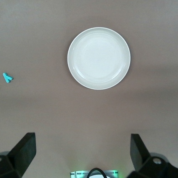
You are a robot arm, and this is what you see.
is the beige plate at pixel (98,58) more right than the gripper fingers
Yes
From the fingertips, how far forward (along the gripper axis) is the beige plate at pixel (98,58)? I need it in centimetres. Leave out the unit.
37.4
